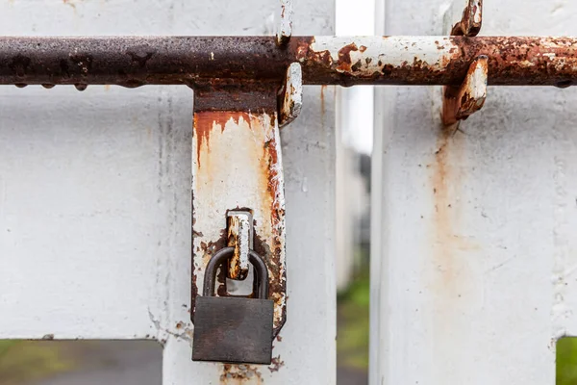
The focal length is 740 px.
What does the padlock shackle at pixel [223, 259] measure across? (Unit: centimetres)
4.0 centimeters
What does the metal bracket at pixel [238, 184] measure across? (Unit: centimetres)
6.0 centimeters
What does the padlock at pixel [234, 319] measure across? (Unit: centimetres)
4.8 centimeters
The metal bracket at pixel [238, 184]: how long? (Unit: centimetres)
16.5 centimeters
